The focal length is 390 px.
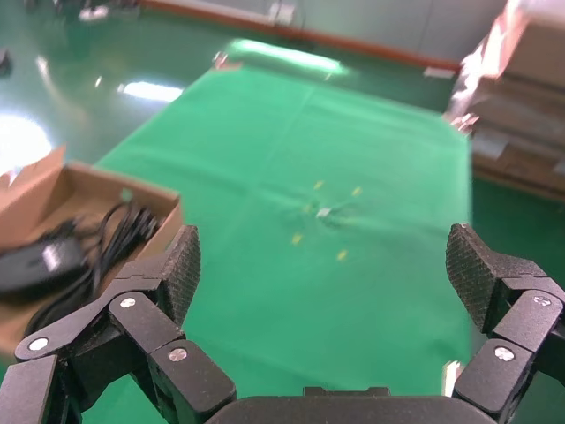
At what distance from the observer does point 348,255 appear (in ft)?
1.72

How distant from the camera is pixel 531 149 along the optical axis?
1.66 m

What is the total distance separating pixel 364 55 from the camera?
287.6 cm

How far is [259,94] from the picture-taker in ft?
2.73

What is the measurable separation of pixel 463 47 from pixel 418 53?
30.3cm

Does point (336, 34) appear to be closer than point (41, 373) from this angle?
No

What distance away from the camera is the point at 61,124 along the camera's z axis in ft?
6.38

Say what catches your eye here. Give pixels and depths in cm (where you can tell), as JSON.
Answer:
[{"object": "cable", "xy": [114, 243]}, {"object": "mouse", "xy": [18, 269], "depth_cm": 45.0}]

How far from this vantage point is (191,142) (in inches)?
27.16

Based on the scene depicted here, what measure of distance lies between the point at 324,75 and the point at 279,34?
0.75 meters

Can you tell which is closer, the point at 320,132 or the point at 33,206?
the point at 33,206

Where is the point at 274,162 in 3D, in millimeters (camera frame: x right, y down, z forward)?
(-12, -84, 661)

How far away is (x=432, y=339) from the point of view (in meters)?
0.44

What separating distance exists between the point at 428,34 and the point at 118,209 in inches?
107.94

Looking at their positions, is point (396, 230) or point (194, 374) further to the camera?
point (396, 230)

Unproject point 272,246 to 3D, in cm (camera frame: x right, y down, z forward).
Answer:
(-1.3, 4.7, 52.8)

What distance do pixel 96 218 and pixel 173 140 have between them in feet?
0.71

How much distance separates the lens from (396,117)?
0.80m
